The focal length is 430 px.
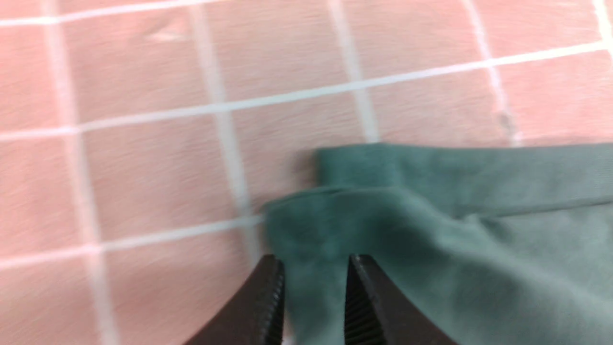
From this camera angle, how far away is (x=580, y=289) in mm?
140

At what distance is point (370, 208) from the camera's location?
0.460 feet

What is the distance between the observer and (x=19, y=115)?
144 mm

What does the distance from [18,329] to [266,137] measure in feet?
0.316

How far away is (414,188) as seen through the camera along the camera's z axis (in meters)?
0.145

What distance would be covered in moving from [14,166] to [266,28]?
0.096 m

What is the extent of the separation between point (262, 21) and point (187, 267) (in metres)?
0.089

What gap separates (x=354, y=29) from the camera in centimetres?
15.8

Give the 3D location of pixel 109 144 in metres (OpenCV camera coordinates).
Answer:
(-0.066, -0.011, 0.144)

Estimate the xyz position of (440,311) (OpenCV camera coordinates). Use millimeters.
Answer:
(42, 43, 139)

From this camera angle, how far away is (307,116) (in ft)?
0.493

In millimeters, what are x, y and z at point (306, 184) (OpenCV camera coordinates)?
(-1, 2, 145)

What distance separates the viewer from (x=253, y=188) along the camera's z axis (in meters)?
0.144

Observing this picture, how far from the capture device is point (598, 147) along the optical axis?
149mm

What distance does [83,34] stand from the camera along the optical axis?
0.151 m

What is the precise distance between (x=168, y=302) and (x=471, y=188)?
105 mm

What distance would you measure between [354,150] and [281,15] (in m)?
0.057

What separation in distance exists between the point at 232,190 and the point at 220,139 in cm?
1.8
